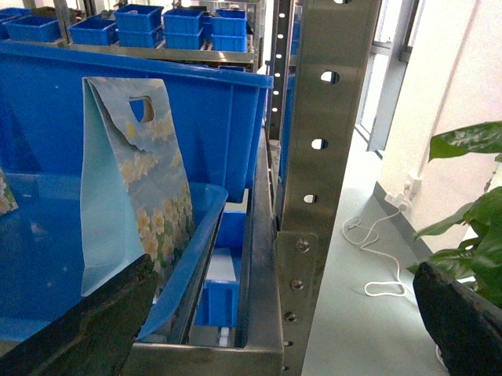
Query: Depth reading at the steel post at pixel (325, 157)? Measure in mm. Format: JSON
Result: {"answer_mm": 244}
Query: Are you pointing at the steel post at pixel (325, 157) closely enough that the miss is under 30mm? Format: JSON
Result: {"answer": false}
